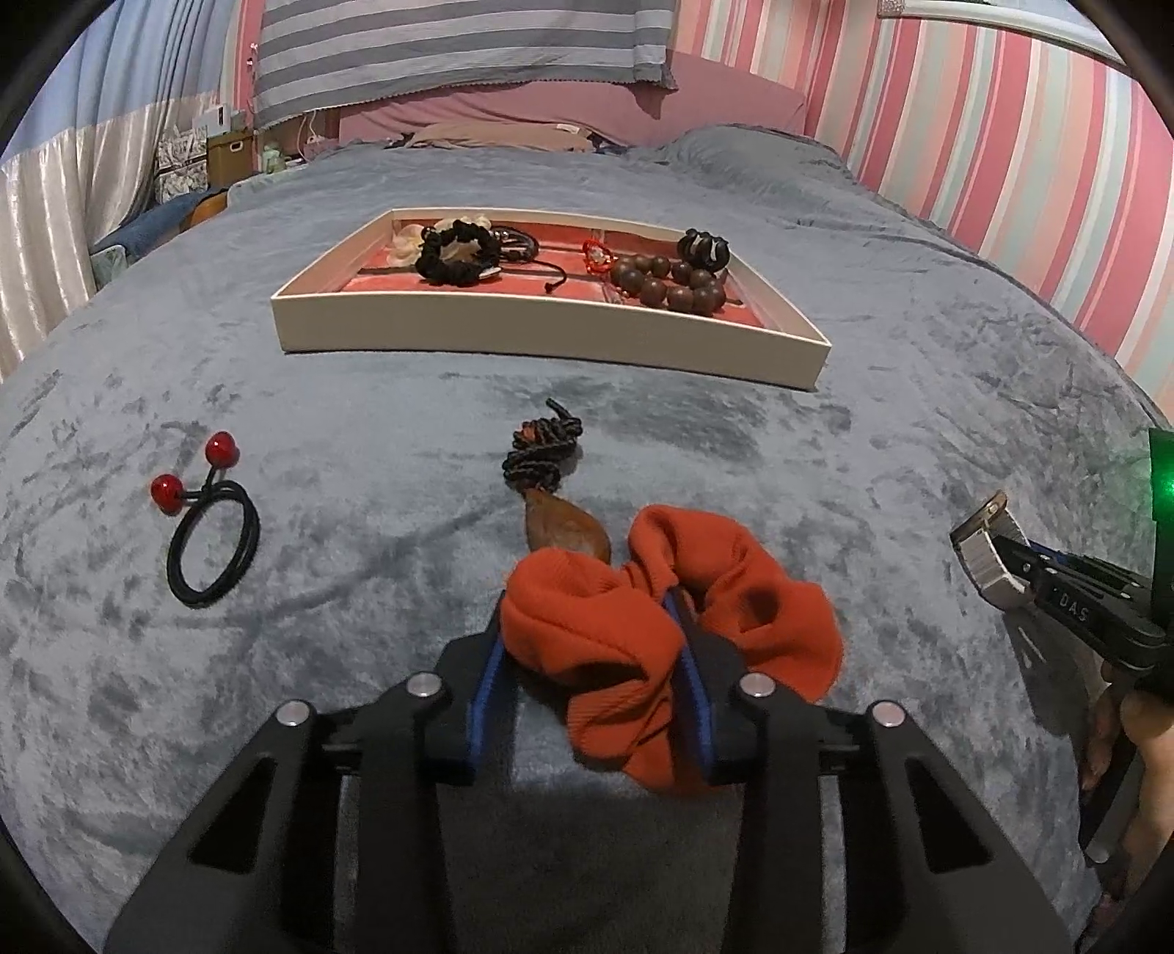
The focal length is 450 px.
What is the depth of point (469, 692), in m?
0.076
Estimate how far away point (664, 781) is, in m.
0.097
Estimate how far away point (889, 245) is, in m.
0.542
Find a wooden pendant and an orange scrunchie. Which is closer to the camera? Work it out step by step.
Wooden pendant: pixel (565, 525), depth ~ 14.7 cm
Orange scrunchie: pixel (660, 624), depth ~ 9.2 cm
Comparison: 9.2 < 14.7
Closer to the camera: orange scrunchie
